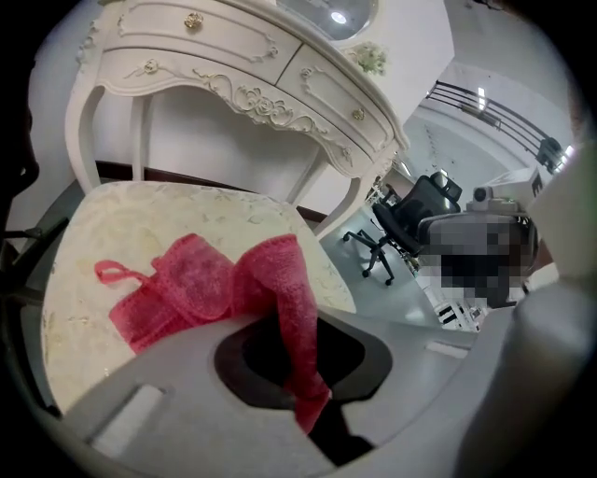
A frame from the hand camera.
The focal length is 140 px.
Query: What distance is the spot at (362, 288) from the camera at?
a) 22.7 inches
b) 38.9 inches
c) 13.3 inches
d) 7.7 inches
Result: b)
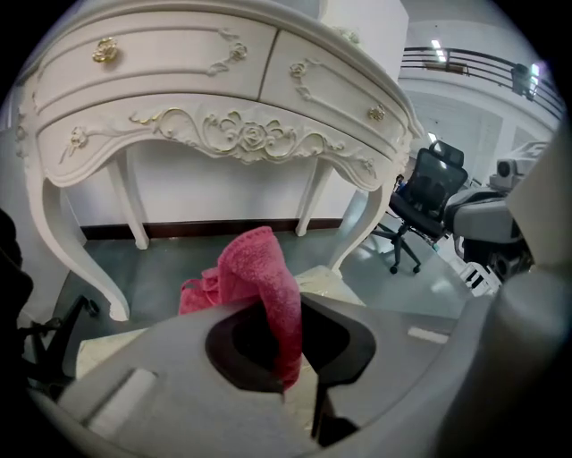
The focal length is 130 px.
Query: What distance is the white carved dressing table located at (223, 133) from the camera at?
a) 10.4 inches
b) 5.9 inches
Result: b)
